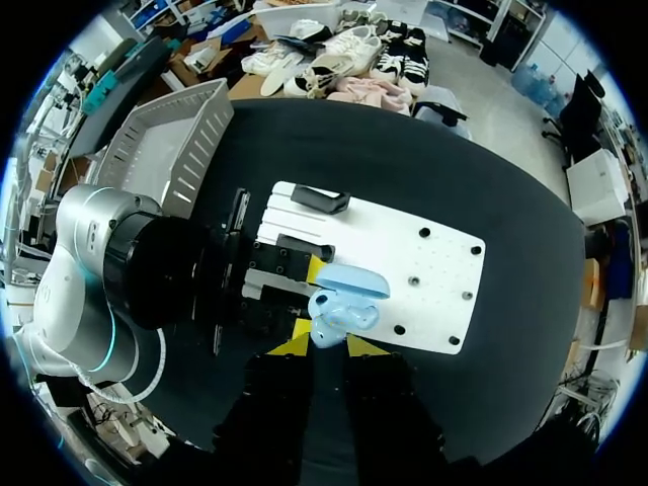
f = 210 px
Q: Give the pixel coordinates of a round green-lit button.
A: Not in frame
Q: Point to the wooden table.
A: Not in frame
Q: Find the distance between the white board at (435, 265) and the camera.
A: 0.240 m
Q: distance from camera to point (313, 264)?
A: 0.142 m
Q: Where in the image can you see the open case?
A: (344, 305)
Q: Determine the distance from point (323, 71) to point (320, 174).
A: 0.479 m
